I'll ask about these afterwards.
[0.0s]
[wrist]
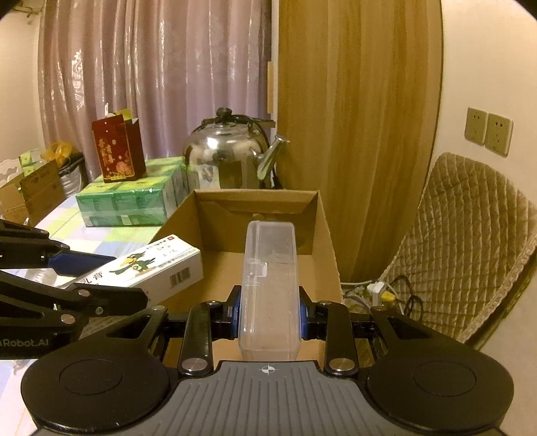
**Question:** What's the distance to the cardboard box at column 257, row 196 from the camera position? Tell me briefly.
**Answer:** Looks like 40.3 cm.

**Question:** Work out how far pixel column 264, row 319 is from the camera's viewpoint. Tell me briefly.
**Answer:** Somewhere near 10.1 cm.

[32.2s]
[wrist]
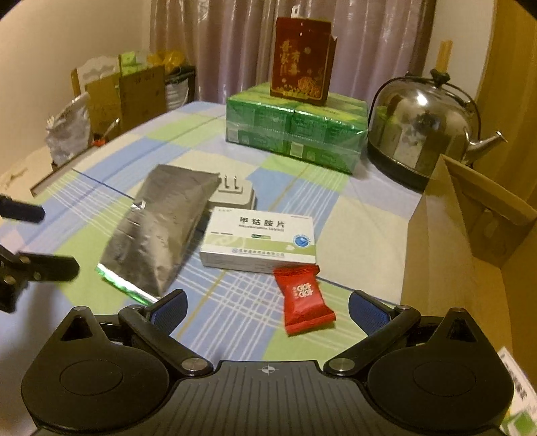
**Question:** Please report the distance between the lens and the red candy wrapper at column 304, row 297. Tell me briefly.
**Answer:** About 22.5 cm from the camera.

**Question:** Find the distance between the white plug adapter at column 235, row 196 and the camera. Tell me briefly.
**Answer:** Close to 31.5 cm.

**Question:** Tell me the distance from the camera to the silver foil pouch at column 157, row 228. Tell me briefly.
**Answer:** Roughly 24.4 cm from the viewpoint.

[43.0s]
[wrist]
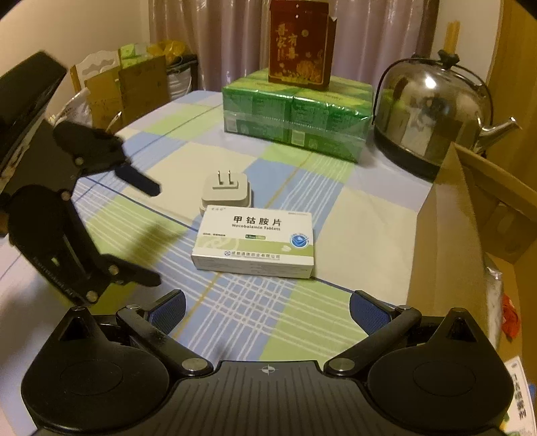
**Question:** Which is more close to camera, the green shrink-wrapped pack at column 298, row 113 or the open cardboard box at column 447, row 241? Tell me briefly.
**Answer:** I'd say the open cardboard box.

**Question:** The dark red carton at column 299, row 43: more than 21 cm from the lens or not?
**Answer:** Yes.

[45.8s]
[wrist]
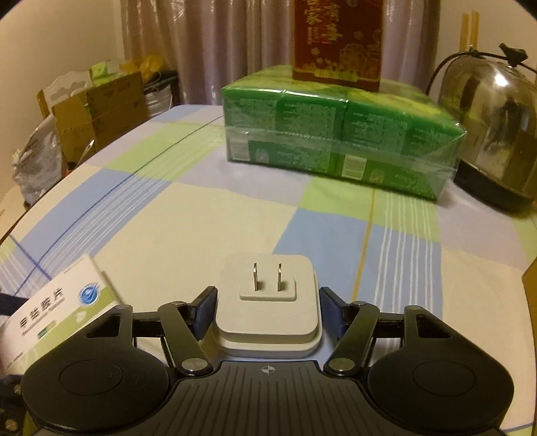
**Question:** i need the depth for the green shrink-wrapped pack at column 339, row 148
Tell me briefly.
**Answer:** About 24.2 cm.

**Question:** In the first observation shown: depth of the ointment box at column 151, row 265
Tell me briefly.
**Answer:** About 16.0 cm.

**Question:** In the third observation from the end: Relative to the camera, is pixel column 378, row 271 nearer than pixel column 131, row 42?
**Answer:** Yes.

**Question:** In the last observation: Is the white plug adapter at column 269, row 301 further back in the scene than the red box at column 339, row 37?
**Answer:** No.

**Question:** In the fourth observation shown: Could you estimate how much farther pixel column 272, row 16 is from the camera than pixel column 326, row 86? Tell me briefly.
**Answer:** It's 65.1 cm deeper.

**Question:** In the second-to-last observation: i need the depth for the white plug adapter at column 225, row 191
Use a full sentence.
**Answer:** The camera is 29.7 cm from the white plug adapter at column 225, row 191.

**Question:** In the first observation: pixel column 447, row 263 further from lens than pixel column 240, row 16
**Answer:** No.

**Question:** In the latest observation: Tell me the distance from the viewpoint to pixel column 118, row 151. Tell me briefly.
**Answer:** Depth: 34.1 cm.

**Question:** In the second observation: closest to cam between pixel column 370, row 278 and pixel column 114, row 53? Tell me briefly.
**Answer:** Pixel column 370, row 278 is nearer the lens.

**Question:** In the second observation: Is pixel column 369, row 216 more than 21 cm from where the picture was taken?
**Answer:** Yes.

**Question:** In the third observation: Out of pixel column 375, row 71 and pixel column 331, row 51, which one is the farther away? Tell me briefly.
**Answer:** Pixel column 375, row 71 is deeper.

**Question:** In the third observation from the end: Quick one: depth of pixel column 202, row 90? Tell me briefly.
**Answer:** Somewhere near 144.1 cm.

